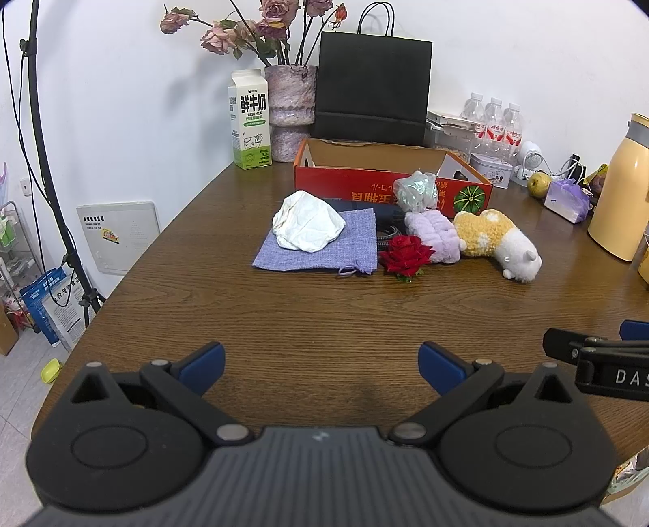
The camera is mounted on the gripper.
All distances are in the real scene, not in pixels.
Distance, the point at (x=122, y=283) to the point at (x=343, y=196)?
I get 33.7 cm.
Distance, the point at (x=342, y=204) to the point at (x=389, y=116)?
I get 35.6 cm.
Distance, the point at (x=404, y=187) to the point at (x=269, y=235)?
I get 19.2 cm.
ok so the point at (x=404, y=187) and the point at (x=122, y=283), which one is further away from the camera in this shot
The point at (x=404, y=187), by depth.
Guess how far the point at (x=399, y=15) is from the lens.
54.3 cm or so.
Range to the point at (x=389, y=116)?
Around 61.3 cm.
